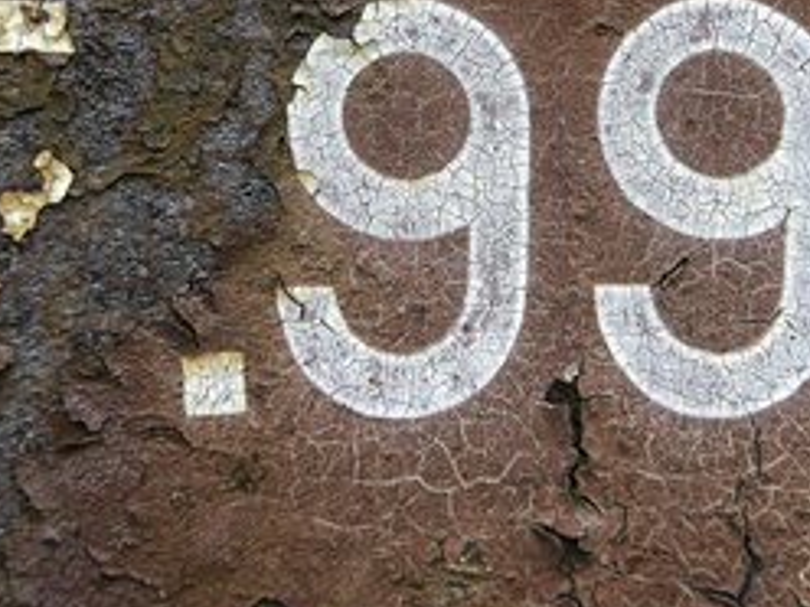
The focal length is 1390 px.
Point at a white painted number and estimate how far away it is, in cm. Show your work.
Position in the image: (416, 210)
Edges: (409, 416), (426, 1)
Span in pixels = √((426 - 409)² + (416 - 1)²) = 415 px
Actual span ≈ 7.8 cm
Depth = focal length · actual span / span in pixels = 1390 · 7.8 / 415 = 26.1 cm
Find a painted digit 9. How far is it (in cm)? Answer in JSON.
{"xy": [729, 207], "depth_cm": 26.5}
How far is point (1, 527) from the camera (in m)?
0.254
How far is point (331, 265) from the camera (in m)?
0.261
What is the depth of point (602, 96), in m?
0.265
